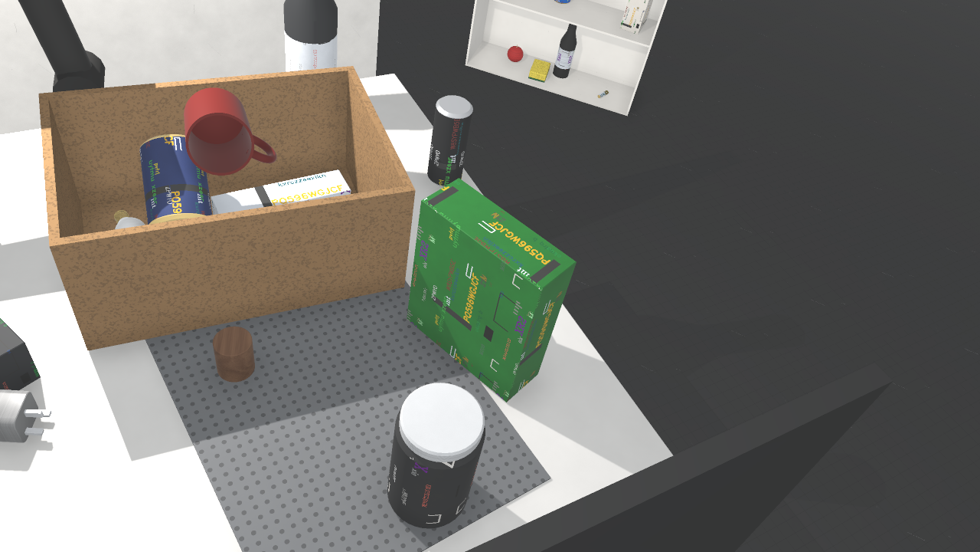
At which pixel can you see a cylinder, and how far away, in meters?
[233, 353], 0.847 meters

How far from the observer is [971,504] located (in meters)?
1.89

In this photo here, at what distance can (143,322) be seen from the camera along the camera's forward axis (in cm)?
88.1

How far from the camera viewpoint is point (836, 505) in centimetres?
183.2

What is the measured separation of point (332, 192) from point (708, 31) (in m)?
2.76

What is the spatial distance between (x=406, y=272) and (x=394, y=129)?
0.31 metres

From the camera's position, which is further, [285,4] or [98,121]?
[285,4]

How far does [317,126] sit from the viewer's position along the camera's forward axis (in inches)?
42.76

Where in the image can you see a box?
[485, 287]

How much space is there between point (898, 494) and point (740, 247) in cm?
84.9

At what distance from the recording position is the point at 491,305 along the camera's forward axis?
0.84 m

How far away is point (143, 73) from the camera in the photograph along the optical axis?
4.084 feet

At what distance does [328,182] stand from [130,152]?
0.25 meters

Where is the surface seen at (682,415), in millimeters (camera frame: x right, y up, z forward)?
(485, -350, 1941)

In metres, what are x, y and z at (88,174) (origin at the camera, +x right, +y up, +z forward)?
(-0.522, 0.132, 1.001)

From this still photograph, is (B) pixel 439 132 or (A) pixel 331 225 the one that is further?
(B) pixel 439 132

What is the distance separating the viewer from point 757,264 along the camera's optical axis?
7.783ft

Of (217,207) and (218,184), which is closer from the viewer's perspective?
(217,207)

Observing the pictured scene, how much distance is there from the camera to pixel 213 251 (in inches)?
33.27
